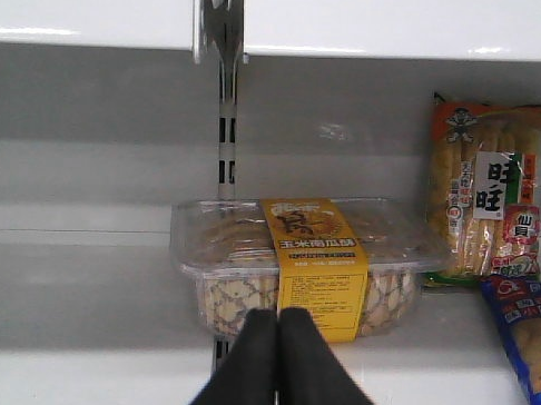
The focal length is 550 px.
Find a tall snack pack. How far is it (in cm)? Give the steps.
Location: (483, 209)
Opposite edges: (484, 275), (495, 106)
Apparent size = sqrt((495 - 484)**2 + (275 - 106)**2) = 169 px
Actual size ~ 17.6 cm
Distance = focal length * actual size / apparent size = 550 * 17.6 / 169 = 57.3 cm
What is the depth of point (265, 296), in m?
0.446
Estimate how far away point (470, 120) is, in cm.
56.8
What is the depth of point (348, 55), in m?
0.213
